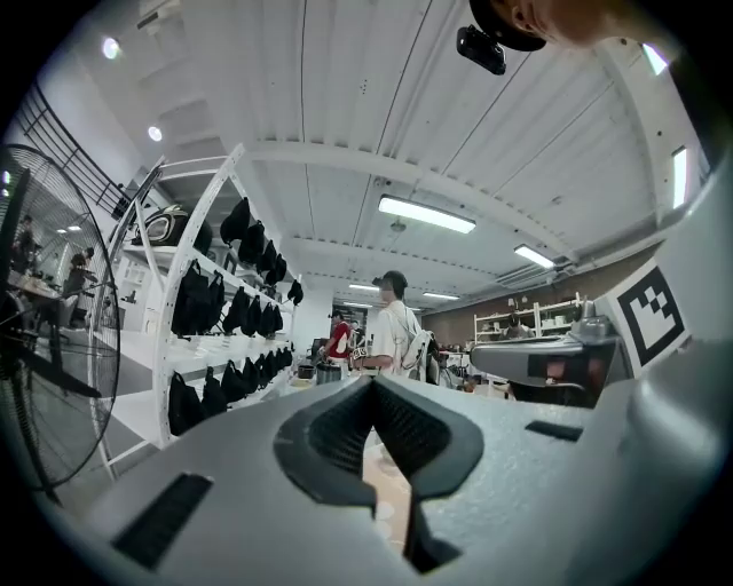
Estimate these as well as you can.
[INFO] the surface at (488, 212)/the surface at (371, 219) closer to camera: The surface at (488, 212)
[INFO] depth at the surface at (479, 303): 4.78 m
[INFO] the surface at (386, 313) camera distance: 1.14 m
